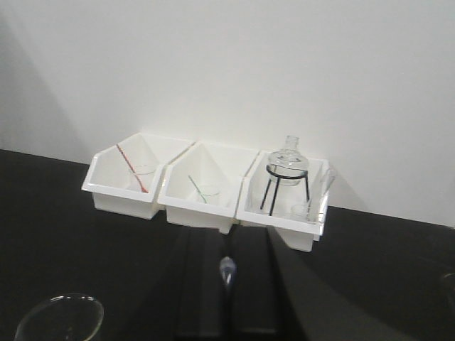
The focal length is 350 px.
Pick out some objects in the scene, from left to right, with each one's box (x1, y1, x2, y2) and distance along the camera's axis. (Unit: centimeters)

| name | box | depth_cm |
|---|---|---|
| clear glass beaker | [14, 293, 104, 341] | 35.9 |
| white plastic bin | [82, 133, 193, 219] | 74.8 |
| white plastic bin | [158, 142, 258, 234] | 82.0 |
| white plastic bin | [236, 151, 330, 251] | 61.3 |
| clear glass flask | [269, 136, 309, 186] | 64.6 |

